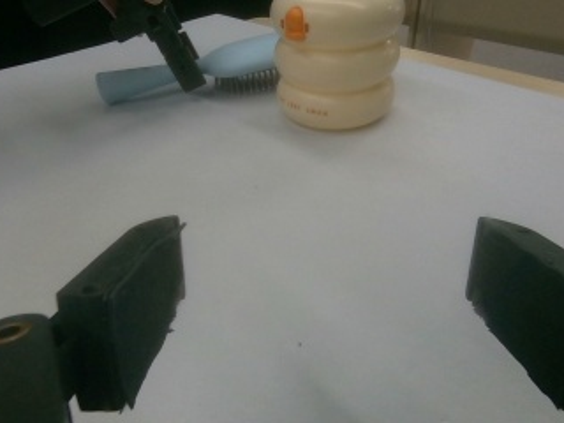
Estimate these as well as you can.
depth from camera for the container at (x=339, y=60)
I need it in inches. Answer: about 11.0 in
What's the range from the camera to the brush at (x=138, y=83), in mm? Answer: about 375 mm
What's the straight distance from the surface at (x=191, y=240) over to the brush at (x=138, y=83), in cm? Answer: about 22.1 cm
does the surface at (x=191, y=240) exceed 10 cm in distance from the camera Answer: yes
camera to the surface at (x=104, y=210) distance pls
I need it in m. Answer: about 0.255 m
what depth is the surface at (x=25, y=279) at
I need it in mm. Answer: about 213 mm
